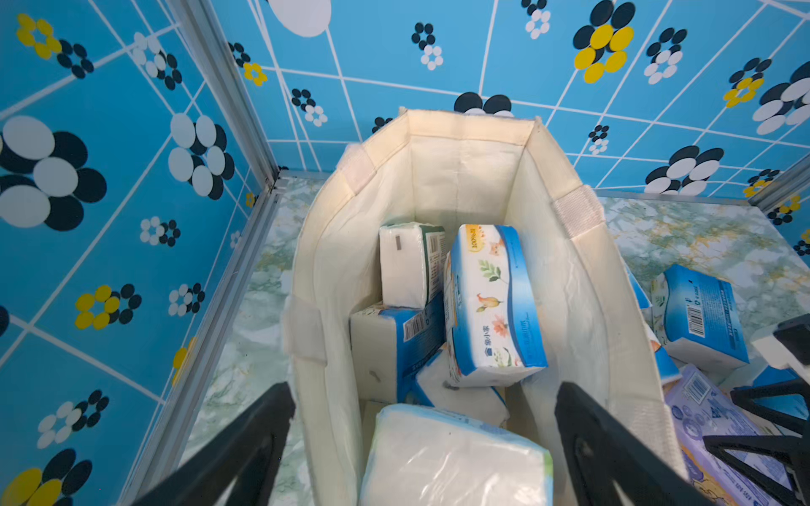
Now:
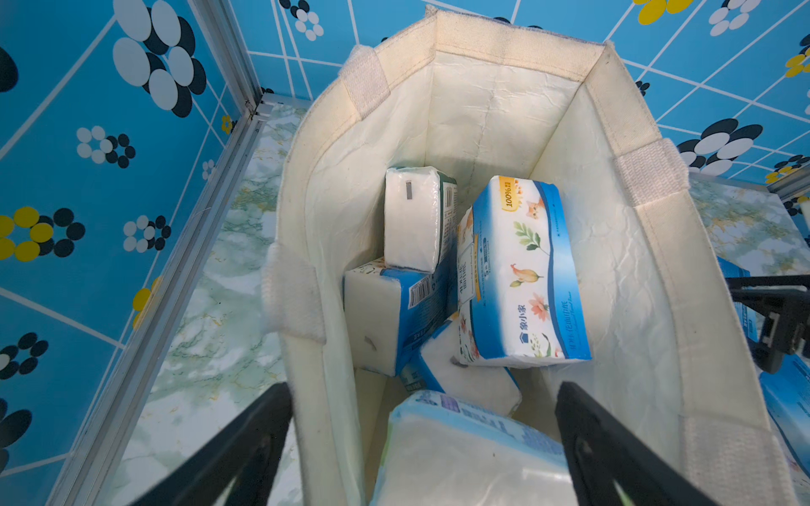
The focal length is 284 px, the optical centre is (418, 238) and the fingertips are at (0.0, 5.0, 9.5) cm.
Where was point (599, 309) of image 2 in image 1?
[556, 324]
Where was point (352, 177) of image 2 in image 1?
[351, 238]
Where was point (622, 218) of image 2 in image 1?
[563, 249]
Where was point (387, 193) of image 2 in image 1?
[381, 247]
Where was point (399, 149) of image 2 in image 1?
[389, 210]
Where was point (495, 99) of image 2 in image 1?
[462, 163]
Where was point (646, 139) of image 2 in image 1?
[571, 187]
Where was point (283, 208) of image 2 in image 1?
[297, 268]
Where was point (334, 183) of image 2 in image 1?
[337, 244]
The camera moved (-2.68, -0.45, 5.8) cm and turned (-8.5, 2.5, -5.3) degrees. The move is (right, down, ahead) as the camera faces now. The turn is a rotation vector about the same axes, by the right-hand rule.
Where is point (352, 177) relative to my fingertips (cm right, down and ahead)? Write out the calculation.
Match in image 1: (351, 238)
Lens distortion: small
Without the rotation = (351, 238) rotated by (8.5, -2.5, 5.3) degrees = (339, 188)
Disparity in x = 339 - 352 = -13 px
Pixels from centre = 339 - 418 = -79 px
Depth = (focal length × move right - pixels from centre × move ahead) / disparity = (284 × (-2.68) - (-79) × 5.8) / (-13) = (-761.12 - (-458.2)) / (-13) = -302.92 / (-13) = 23.3 cm
Right of the camera ≈ -5.4 cm
Down from the camera ≈ -4.7 cm
Offset = (right, down, depth) - fingertips = (-5.4, -4.7, 23.3) - (0.0, 5.0, 9.5) = (-5.4, -9.7, 13.8) cm
Would closing now pinch that exact spot? no
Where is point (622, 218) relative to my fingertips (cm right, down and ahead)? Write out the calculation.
Match in image 1: (563, 249)
Lens distortion: small
Without the rotation = (563, 249) rotated by (8.5, -2.5, 5.3) degrees = (548, 220)
Disparity in x = 548 - 622 = -74 px
Pixels from centre = 548 - 418 = 130 px
Depth = (focal length × move right - pixels from centre × move ahead) / disparity = (284 × (-2.68) - 130 × 5.8) / (-74) = (-761.12 - 754) / (-74) = -1515.12 / (-74) = 20.5 cm
Right of the camera = (x - centre x) × depth / focal length = (622 - 418) × 20.5 / 284 = 14.7 cm
Down from the camera = (y - centre y) × depth / focal length = (218 - 238) × 20.5 / 284 = -1.4 cm
Offset = (right, down, depth) - fingertips = (14.7, -1.4, 20.5) - (0.0, 5.0, 9.5) = (14.7, -6.4, 11.0) cm
Would closing now pinch that exact spot? no
